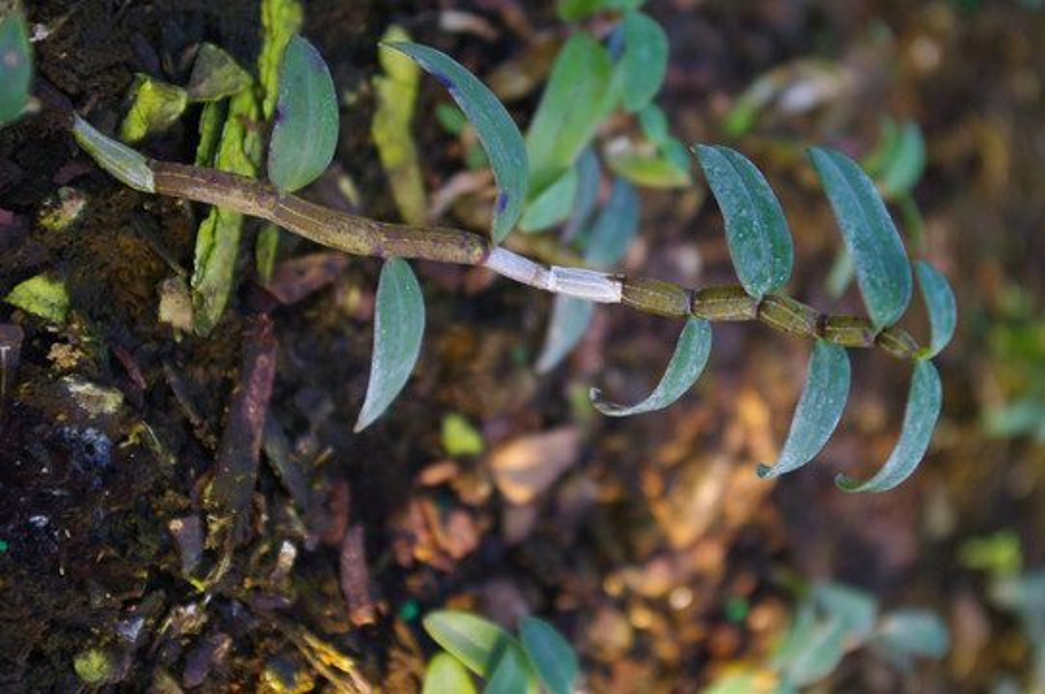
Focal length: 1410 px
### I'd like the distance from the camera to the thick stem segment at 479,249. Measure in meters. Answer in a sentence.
The distance from the camera to the thick stem segment at 479,249 is 0.20 meters.

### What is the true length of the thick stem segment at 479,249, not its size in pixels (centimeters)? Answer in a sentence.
Based on the photo, the length of the thick stem segment at 479,249 is estimated at 13 centimeters.

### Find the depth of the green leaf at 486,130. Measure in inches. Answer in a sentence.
The range from the camera to the green leaf at 486,130 is 8 inches.

